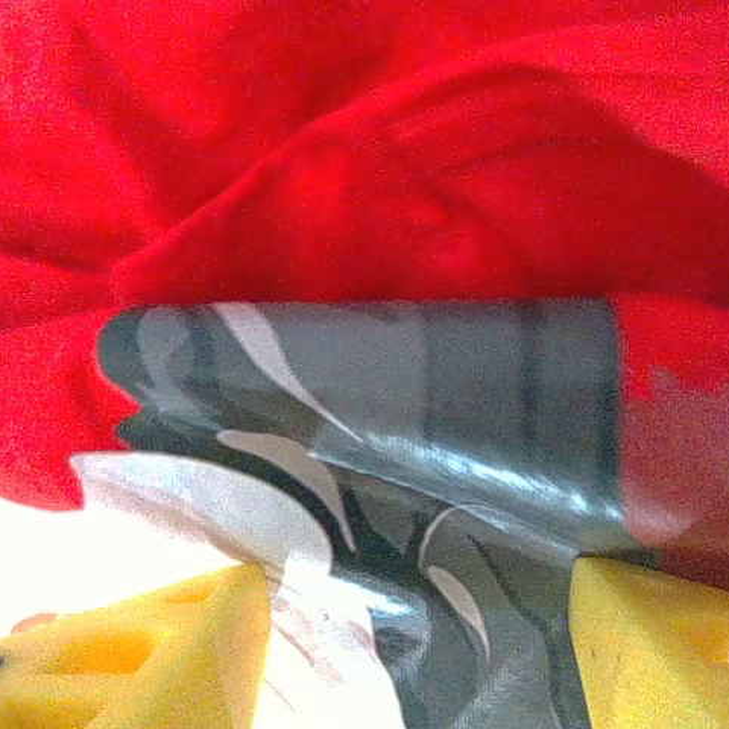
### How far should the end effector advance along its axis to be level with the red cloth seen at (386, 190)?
about 1 inch

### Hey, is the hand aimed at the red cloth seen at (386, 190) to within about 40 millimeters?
nope

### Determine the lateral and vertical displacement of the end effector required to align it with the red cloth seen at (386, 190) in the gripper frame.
5 millimeters left / 58 millimeters up

